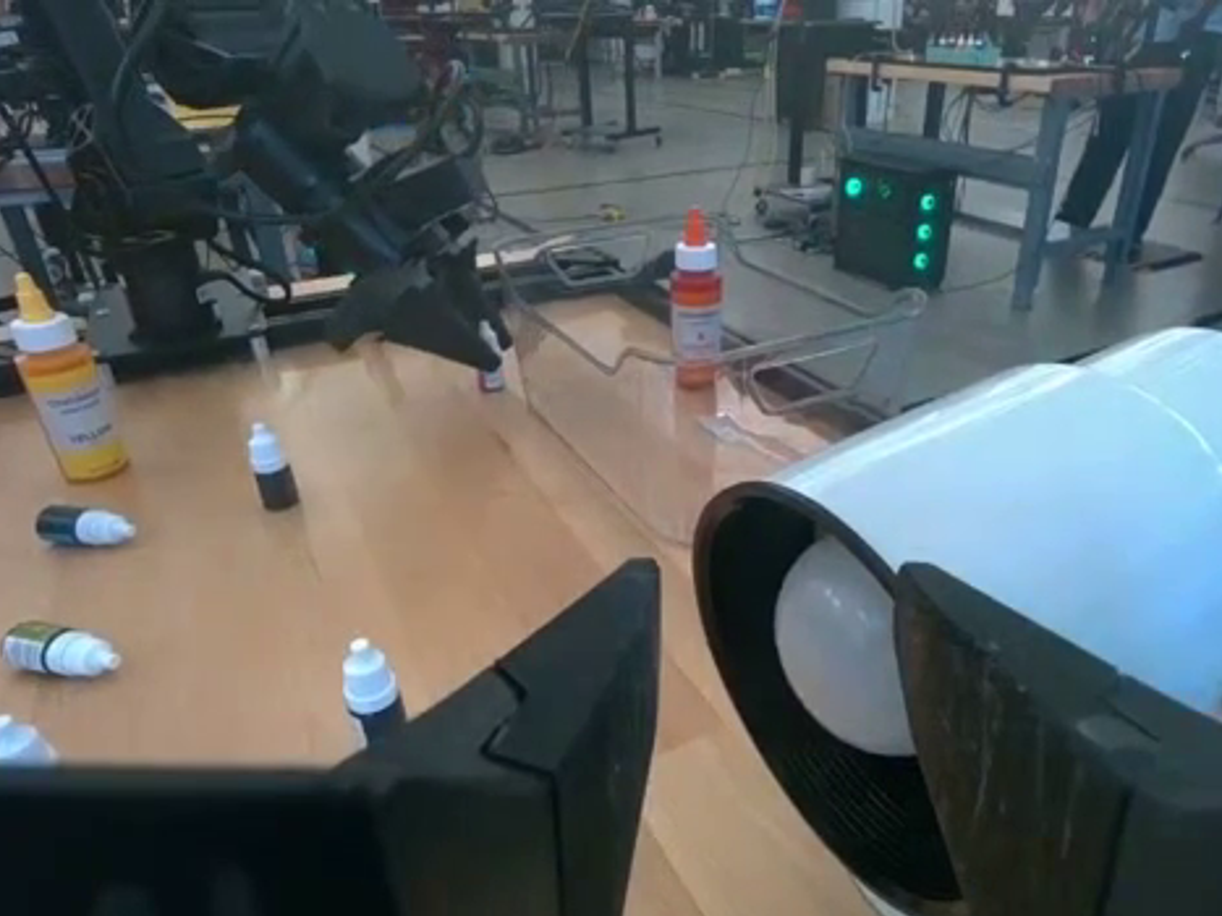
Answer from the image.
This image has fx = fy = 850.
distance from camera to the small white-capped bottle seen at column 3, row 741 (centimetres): 25.6
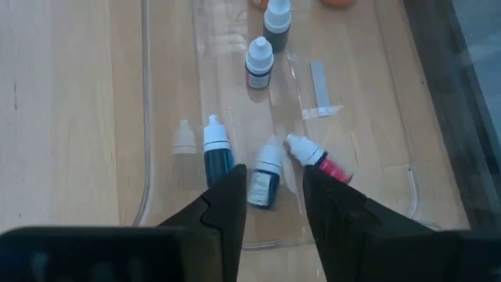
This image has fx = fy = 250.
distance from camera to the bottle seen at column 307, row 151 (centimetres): 16.4
